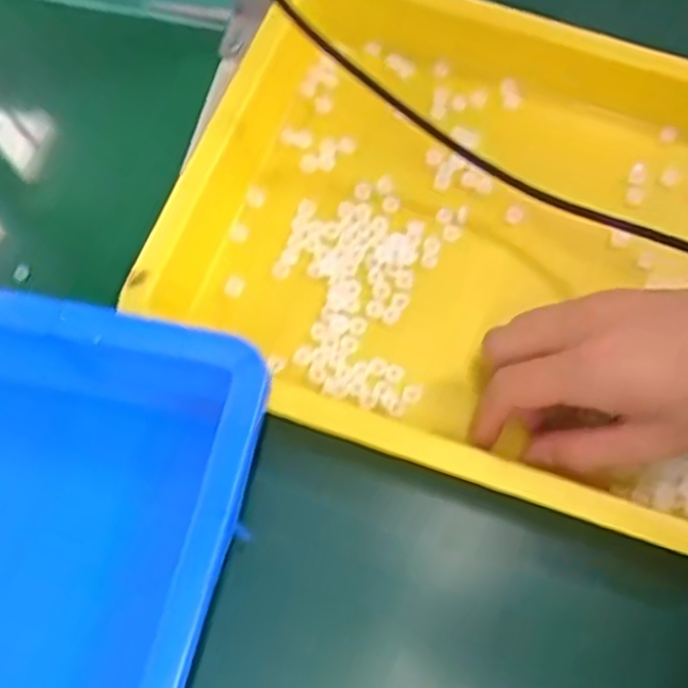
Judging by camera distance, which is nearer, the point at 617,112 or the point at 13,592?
the point at 13,592

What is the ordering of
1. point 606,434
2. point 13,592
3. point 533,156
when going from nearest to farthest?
point 606,434 → point 13,592 → point 533,156

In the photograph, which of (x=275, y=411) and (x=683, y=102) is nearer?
(x=275, y=411)

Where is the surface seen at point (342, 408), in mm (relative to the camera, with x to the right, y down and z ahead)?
(0, 30, 352)

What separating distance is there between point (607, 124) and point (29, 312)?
1.067ft

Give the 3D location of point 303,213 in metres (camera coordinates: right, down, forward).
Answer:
(-0.021, -0.070, 0.412)

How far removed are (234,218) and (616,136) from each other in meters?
0.226

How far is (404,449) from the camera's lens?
33.2cm

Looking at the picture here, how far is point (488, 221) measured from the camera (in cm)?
40.8

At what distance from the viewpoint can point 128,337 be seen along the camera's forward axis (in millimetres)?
314

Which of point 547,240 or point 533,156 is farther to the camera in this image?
point 533,156

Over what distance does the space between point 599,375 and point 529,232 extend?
12.5 centimetres

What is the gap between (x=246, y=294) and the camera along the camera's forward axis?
392 mm

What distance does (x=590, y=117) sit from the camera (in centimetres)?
43.5

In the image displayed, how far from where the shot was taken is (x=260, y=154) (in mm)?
417

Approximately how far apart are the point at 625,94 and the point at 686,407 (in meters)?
0.209

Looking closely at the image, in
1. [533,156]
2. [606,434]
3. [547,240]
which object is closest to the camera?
[606,434]

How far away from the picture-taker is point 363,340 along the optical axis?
379 millimetres

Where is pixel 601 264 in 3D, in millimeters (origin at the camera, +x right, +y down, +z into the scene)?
(140, -43, 400)

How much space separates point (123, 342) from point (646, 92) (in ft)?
1.018

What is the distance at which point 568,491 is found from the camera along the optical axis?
0.321 metres

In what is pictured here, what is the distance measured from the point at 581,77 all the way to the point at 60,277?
1.554 ft

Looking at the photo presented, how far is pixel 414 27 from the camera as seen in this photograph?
0.435m
